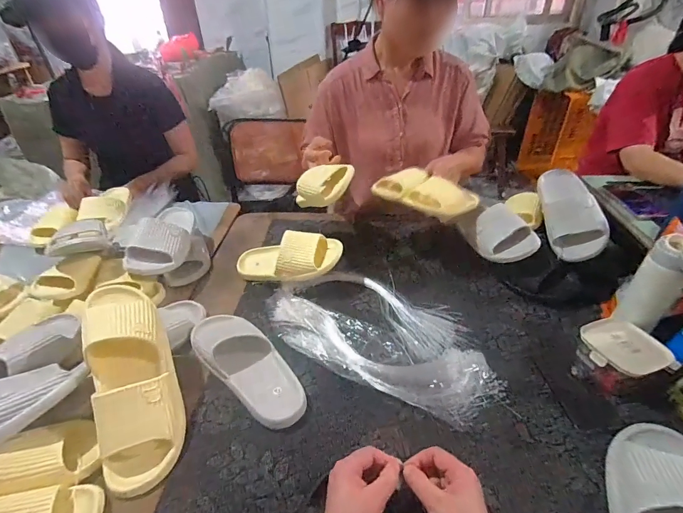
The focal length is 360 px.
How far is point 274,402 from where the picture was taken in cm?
58.1

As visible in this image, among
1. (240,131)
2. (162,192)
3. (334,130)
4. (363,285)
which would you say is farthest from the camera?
(240,131)

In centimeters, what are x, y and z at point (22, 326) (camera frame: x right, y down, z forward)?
(-59.4, 13.0, 67.6)

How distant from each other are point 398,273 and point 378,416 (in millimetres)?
362

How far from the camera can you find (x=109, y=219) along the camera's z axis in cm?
100.0

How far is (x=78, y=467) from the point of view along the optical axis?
50.7 centimetres

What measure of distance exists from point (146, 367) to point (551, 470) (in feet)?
1.98

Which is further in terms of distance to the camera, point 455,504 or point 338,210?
point 338,210

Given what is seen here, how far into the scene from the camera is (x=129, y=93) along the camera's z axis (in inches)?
46.25

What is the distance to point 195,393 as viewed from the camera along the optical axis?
0.60 meters

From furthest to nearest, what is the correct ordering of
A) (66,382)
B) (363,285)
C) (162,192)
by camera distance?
(162,192)
(363,285)
(66,382)

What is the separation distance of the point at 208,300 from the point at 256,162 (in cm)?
188.2

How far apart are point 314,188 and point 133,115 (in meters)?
0.86

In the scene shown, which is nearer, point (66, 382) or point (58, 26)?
point (66, 382)

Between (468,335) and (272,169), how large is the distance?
2.10 m

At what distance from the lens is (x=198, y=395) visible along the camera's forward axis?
1.976 ft

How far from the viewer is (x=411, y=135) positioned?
1026 millimetres

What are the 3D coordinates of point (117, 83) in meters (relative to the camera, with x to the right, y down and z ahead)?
(-0.711, -0.550, 1.153)

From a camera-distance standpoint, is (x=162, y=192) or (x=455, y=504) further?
(x=162, y=192)

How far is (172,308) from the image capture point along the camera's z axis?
728 mm

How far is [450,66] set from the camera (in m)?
0.95

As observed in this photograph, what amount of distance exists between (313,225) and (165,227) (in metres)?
0.38

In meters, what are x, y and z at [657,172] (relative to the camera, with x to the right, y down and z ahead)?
(0.838, -0.223, 0.963)
